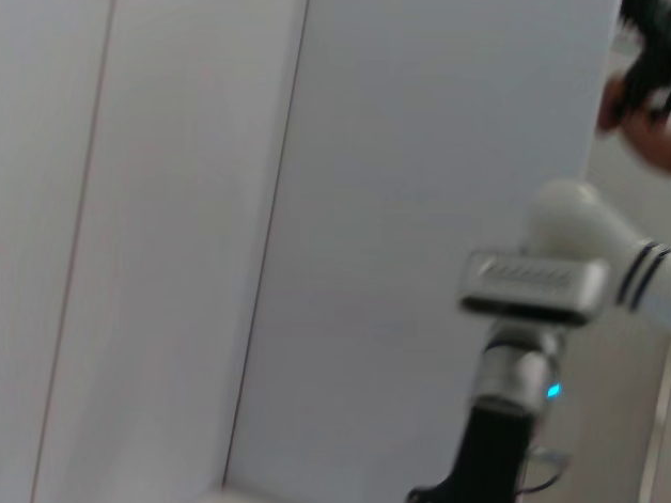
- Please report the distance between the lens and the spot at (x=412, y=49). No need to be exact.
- 34 in.
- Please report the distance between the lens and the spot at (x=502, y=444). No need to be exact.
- 19 in.
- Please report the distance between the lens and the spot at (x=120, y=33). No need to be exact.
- 22 in.
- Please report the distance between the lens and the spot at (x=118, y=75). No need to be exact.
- 22 in.
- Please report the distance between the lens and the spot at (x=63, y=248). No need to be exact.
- 21 in.
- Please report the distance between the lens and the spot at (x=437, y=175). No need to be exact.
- 34 in.
